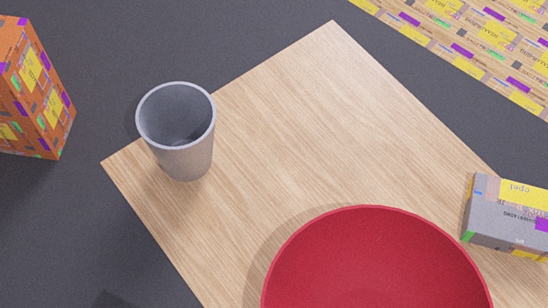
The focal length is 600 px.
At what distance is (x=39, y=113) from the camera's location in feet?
1.861

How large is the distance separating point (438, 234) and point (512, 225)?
3.71 inches

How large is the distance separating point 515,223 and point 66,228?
43.3 centimetres

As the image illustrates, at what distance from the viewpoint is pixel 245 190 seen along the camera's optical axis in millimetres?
610

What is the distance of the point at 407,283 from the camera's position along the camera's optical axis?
1.818 feet

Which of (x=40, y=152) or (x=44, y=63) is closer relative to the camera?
(x=44, y=63)

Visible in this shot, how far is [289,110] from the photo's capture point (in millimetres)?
657

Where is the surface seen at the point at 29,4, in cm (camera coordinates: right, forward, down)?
(-29.7, 72.7, -18.2)

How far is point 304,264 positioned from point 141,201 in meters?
0.179

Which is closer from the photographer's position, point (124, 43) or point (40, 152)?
point (40, 152)

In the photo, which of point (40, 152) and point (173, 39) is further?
point (173, 39)

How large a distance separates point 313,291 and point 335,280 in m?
0.024

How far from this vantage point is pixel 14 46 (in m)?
0.506

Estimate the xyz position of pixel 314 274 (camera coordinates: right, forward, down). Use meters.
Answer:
(0.037, 0.551, 0.111)

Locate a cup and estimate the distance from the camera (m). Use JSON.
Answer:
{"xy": [178, 126], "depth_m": 0.615}

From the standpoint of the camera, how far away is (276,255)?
1.658ft

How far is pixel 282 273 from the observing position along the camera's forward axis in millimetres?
523

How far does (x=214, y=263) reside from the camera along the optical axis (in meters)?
0.573
